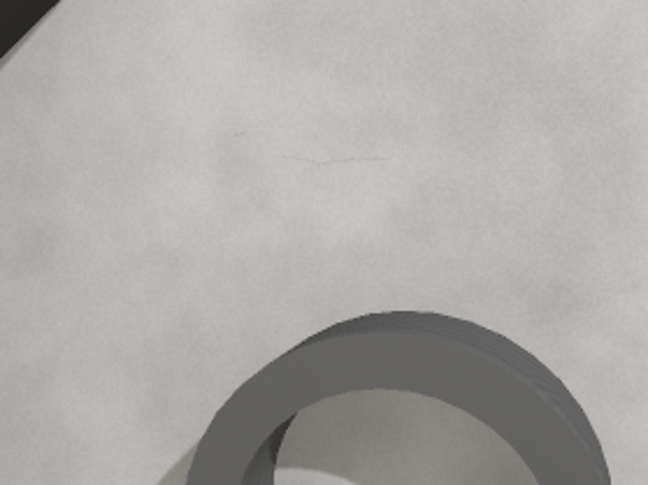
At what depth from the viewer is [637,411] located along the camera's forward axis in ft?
0.538

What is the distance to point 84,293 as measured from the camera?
210 millimetres

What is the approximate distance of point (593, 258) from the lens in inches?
6.45

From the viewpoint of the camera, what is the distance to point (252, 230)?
0.192 metres

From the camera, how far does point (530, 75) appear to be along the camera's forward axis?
164 millimetres

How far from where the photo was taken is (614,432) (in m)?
0.166
